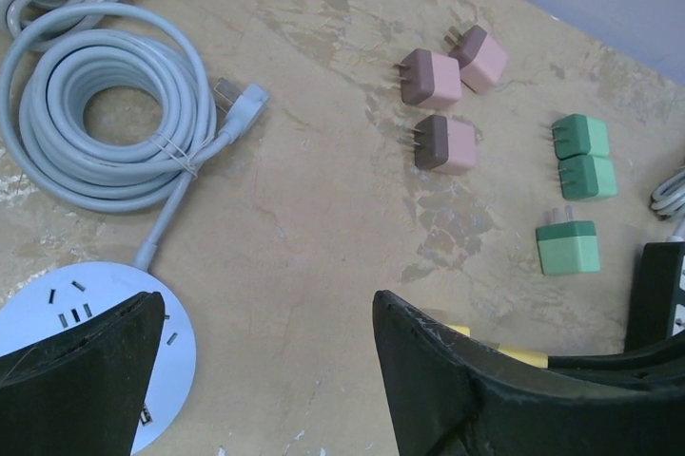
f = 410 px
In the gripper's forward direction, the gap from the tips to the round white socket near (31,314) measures 2.9 centimeters.
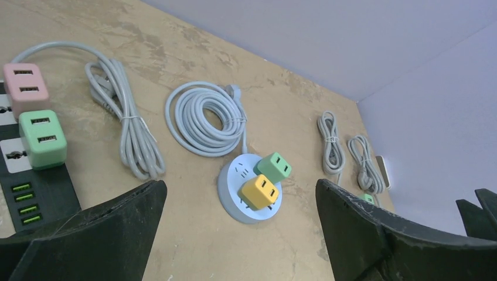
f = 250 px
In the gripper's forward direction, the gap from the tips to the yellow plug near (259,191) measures 9.9 centimeters.
